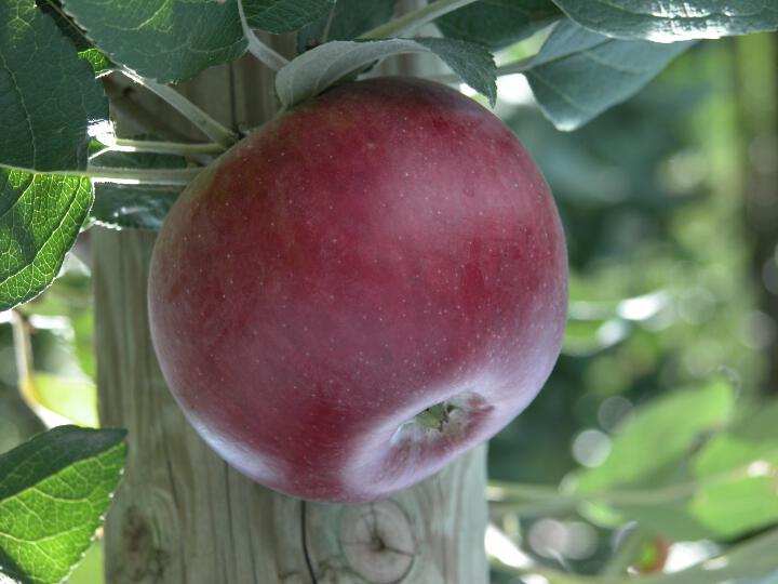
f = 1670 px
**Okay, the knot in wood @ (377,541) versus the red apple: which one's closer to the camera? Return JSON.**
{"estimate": "red apple"}

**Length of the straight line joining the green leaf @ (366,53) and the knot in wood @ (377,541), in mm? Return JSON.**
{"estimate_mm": 113}

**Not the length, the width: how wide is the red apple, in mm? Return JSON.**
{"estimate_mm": 80}

